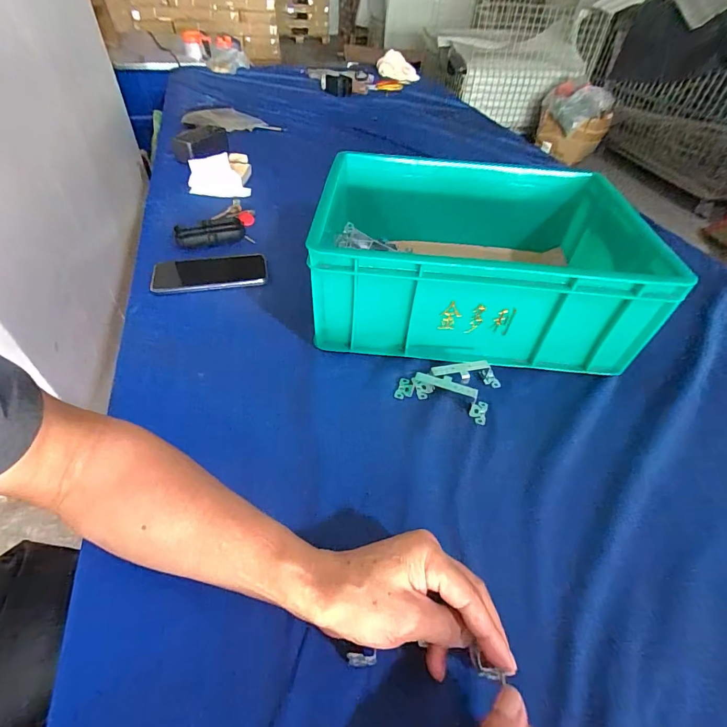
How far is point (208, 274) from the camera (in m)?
0.60
